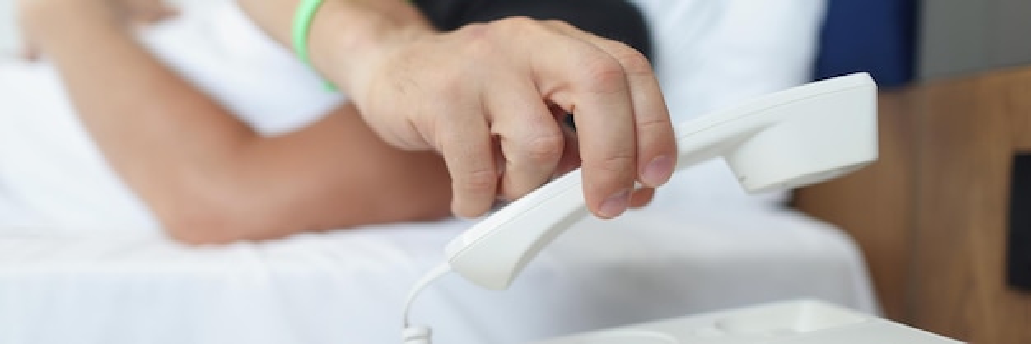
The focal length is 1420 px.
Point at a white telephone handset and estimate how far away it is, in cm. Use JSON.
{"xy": [730, 135], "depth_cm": 60.5}
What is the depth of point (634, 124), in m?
0.59
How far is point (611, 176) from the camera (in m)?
0.59
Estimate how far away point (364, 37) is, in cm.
74.8
